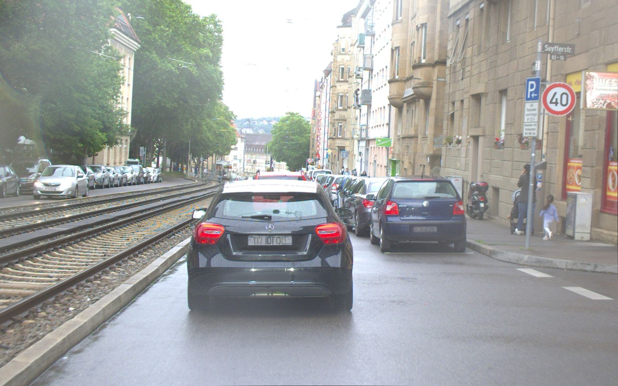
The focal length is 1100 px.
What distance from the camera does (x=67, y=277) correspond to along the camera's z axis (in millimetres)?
15795

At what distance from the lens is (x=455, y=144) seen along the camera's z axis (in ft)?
146

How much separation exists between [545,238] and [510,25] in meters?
12.6

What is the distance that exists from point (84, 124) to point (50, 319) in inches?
2045

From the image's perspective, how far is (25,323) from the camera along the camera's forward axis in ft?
34.9

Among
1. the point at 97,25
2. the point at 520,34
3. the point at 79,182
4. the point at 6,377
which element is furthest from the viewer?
the point at 97,25

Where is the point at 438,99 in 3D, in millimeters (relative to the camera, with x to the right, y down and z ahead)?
(6138, -4157, 51348)

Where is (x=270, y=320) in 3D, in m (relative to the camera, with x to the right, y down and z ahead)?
(-0.37, 1.33, 11.24)

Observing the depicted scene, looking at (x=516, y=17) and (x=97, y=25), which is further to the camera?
(x=97, y=25)

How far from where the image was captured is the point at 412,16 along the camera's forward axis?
62304mm

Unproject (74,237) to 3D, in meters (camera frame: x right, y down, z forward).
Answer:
(-4.86, 1.01, 23.06)

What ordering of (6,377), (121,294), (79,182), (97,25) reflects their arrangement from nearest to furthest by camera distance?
1. (6,377)
2. (121,294)
3. (79,182)
4. (97,25)

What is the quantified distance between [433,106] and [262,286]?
43.4 meters

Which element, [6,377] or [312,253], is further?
[312,253]

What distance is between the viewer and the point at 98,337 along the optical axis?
1008 centimetres

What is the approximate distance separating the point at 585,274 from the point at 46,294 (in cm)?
826

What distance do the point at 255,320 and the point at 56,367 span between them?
3.27 meters

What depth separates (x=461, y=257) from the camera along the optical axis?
19.9 m

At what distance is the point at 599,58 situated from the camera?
24028 mm

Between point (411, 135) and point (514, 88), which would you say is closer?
point (514, 88)

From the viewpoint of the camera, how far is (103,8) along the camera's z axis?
65.8 meters

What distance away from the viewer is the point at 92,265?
58.2 feet

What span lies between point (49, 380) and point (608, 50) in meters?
18.1
